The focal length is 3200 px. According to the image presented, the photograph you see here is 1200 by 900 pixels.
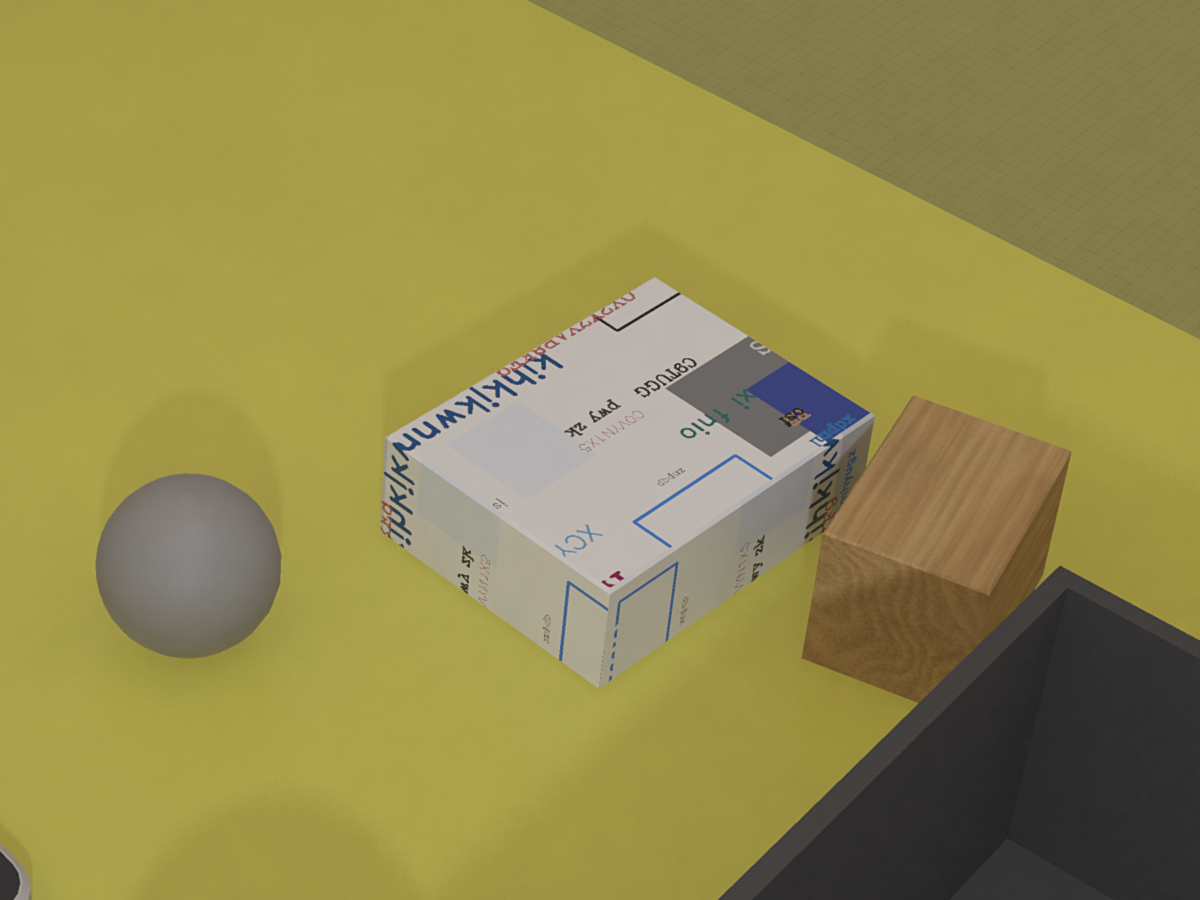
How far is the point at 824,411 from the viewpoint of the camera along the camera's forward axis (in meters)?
0.73

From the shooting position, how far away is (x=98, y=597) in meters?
0.71

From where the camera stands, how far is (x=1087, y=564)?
0.74 meters

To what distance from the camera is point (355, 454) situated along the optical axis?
2.471 ft

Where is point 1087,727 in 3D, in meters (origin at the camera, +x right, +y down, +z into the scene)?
(0.098, 0.056, 0.641)

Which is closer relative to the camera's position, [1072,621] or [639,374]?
[1072,621]

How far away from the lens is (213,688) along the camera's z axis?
691 mm

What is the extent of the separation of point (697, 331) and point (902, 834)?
0.579ft

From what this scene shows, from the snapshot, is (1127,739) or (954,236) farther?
(954,236)

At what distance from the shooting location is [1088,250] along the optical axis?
205.3 cm

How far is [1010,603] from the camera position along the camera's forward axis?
27.90 inches

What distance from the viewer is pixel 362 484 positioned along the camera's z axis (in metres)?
0.74

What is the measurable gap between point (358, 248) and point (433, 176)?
3.8 centimetres

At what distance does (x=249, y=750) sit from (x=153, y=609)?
0.04m

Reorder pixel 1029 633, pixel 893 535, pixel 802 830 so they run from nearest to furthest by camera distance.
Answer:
pixel 802 830 < pixel 1029 633 < pixel 893 535

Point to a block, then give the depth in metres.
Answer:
[932, 548], 0.686 metres

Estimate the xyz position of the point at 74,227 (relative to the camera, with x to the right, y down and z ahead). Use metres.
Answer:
(-0.133, -0.056, 0.811)

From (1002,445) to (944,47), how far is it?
1.54 meters
